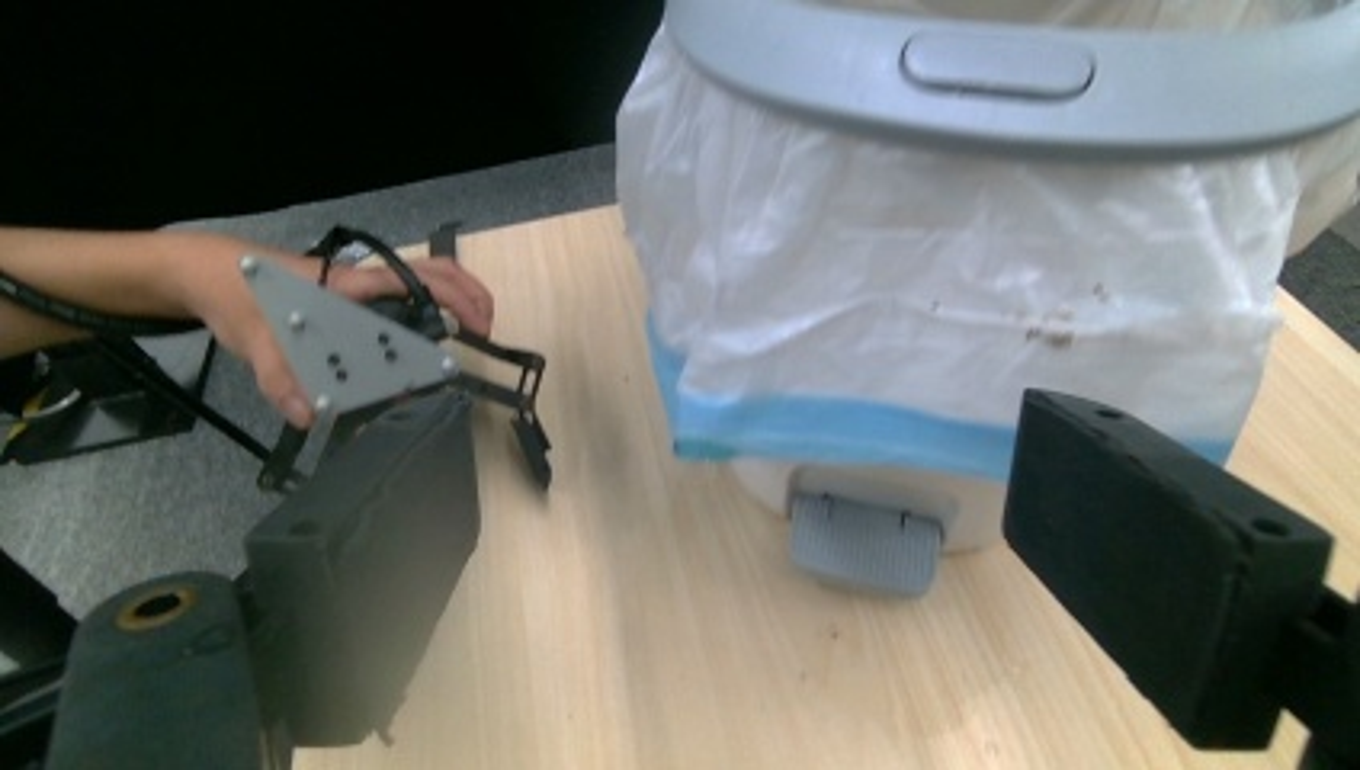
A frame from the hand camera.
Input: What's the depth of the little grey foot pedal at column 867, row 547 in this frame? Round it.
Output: approximately 32 centimeters
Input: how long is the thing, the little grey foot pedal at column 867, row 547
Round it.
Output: approximately 6 centimeters
